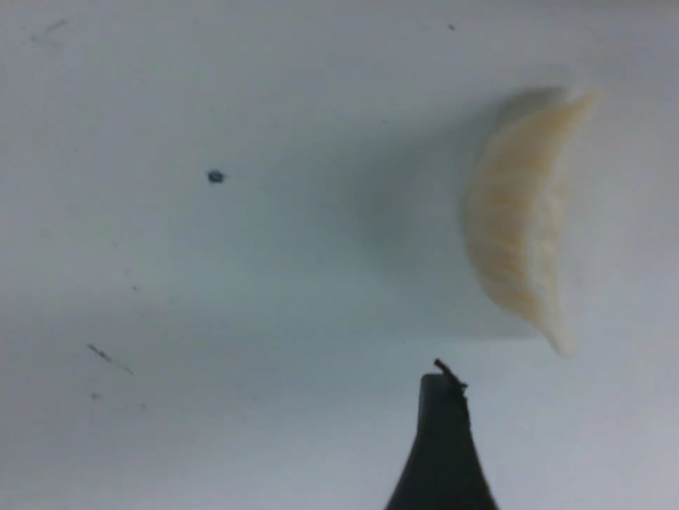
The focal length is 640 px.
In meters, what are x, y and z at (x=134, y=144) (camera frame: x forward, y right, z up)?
(0.168, -0.053, 0.029)

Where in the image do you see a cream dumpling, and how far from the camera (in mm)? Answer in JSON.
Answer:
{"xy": [522, 219], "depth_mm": 149}

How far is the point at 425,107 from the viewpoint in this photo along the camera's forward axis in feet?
0.510

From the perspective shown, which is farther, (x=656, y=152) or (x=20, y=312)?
(x=20, y=312)

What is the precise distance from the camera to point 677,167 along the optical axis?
5.86 inches

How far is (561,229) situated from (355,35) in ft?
0.225

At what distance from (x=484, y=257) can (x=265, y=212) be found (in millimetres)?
57

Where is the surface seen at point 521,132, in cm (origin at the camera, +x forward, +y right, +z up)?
(14.9, 4.3, 2.9)

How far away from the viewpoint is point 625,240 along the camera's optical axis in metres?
0.154

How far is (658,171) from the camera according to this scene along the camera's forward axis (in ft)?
0.491

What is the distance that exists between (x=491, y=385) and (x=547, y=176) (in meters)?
0.056

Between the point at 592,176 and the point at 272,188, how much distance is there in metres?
0.079

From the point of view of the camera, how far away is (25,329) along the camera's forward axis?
0.183m

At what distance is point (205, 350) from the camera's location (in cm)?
17.6

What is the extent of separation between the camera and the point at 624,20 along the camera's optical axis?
0.145 m

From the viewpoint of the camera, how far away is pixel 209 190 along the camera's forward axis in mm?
168

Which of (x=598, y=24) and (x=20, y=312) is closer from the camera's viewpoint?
(x=598, y=24)

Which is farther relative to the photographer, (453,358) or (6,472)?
(6,472)
